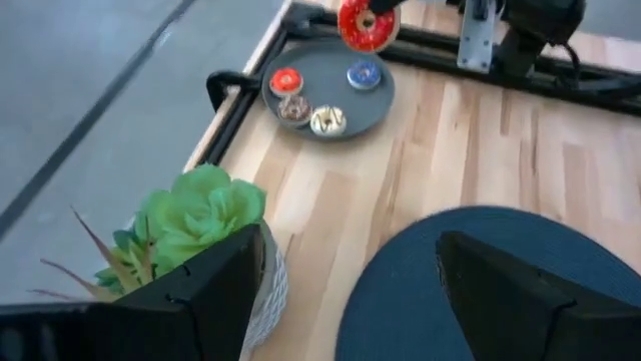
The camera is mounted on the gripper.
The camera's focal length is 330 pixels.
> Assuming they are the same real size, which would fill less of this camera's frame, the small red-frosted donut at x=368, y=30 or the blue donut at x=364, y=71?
The blue donut
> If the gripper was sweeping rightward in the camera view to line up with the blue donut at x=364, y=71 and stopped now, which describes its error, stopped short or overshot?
Stopped short
